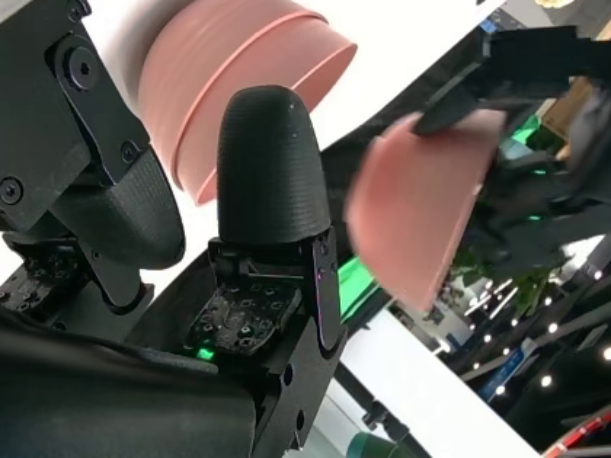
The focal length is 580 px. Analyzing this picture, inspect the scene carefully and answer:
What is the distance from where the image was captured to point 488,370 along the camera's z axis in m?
5.308

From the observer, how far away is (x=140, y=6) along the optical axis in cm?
28.0

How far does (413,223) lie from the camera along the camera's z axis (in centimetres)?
32.0

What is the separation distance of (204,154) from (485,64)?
15.0 cm

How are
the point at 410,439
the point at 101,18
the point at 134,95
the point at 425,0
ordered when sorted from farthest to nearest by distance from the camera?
the point at 410,439 → the point at 425,0 → the point at 134,95 → the point at 101,18

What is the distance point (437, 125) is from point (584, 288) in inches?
213.33

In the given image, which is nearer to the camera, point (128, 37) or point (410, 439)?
point (128, 37)

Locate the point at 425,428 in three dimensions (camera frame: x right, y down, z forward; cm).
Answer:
(40.8, 68.1, 196.2)

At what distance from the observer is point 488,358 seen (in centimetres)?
531.5

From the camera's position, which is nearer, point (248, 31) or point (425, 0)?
point (248, 31)

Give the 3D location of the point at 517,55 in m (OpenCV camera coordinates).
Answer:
(0.103, -0.084, 0.287)

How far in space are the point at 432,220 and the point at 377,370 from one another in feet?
5.842

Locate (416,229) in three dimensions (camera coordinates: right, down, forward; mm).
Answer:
(61, 0, 319)

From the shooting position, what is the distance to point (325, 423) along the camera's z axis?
6.268ft

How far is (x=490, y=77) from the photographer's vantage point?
294 millimetres

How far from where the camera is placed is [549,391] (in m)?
5.150

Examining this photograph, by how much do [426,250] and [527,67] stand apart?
0.343ft

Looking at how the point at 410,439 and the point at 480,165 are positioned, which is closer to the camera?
the point at 480,165

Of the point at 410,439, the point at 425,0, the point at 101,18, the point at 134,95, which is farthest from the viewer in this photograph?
the point at 410,439

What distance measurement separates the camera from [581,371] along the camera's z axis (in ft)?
16.522

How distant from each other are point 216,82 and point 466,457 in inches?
76.71

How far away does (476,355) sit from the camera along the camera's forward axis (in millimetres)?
5331

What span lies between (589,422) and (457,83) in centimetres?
499.4
